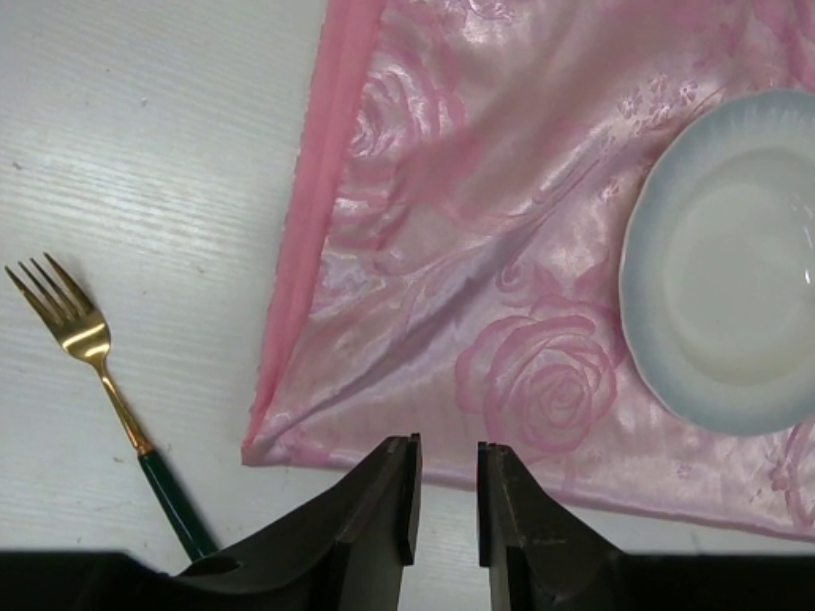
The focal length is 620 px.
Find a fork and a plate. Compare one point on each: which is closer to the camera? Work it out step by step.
Fork: at (78, 323), depth ≈ 30.6 cm
Plate: at (766, 239), depth ≈ 40.7 cm
Compare the depths: 30.6 < 40.7
Answer: fork
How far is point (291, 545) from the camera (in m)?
0.084
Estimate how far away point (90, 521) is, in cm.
32.9
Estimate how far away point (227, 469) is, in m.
0.345
